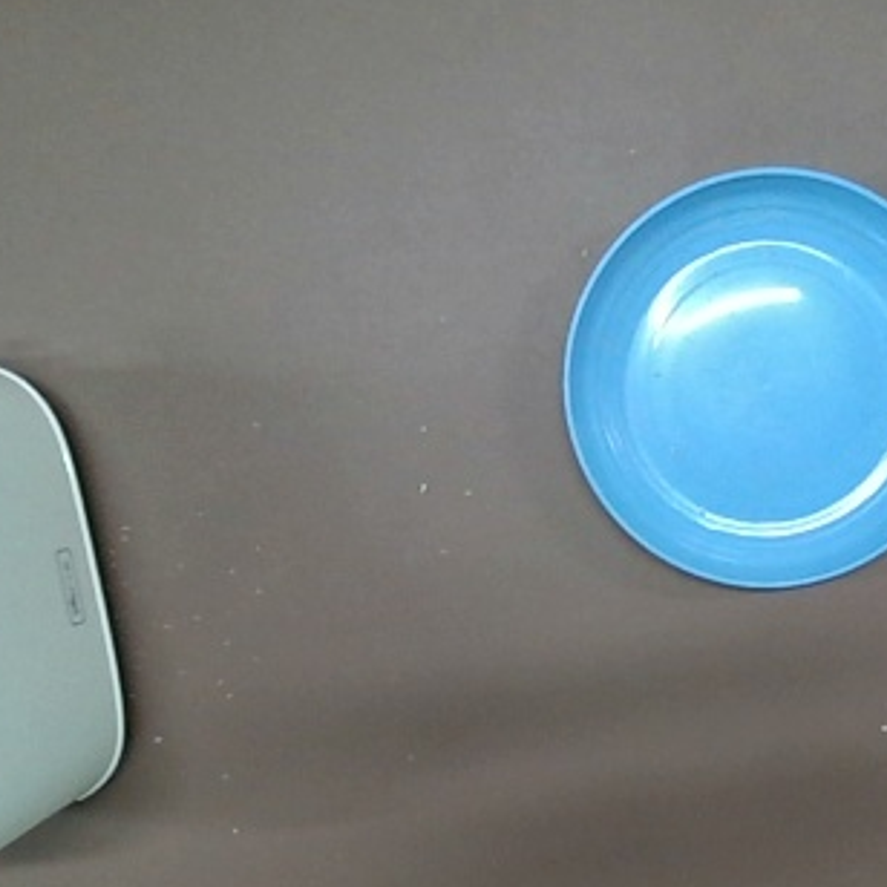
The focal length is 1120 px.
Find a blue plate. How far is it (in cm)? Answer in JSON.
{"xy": [770, 364], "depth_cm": 55.1}
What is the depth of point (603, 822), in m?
0.60
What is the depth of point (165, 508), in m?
0.58
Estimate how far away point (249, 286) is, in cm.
55.7
